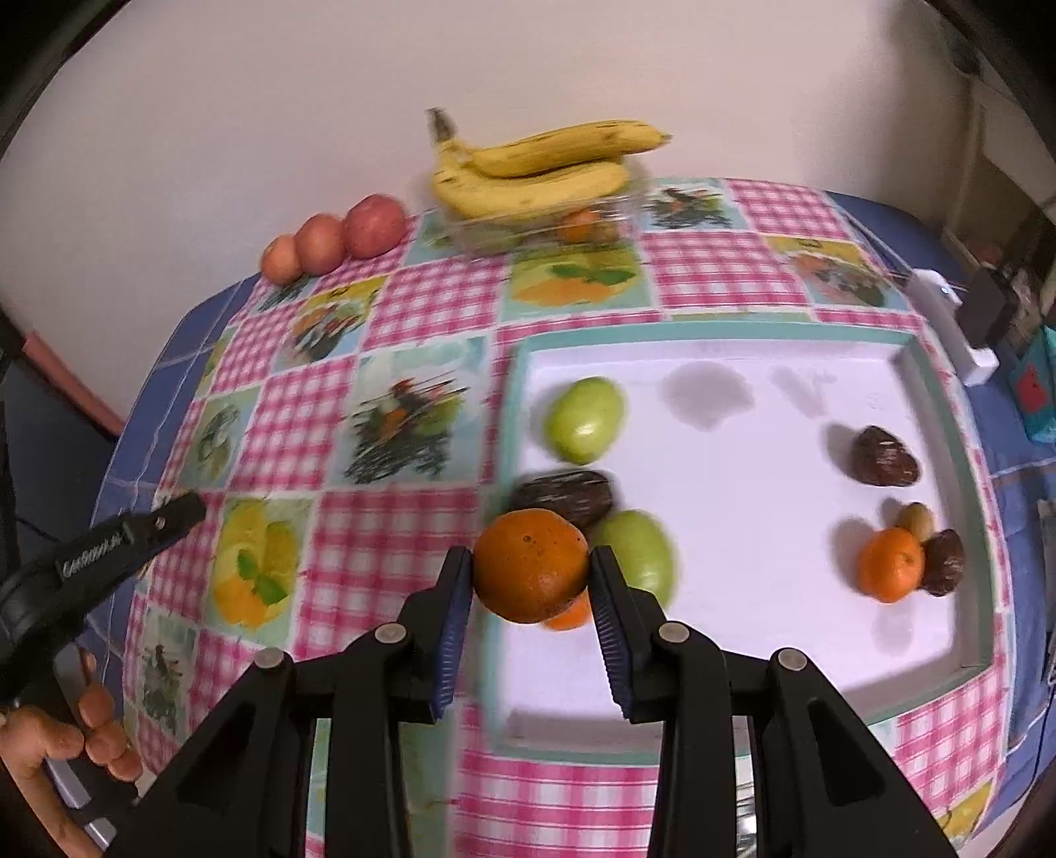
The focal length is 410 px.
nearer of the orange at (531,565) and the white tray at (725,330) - The orange
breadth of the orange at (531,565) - 32 millimetres
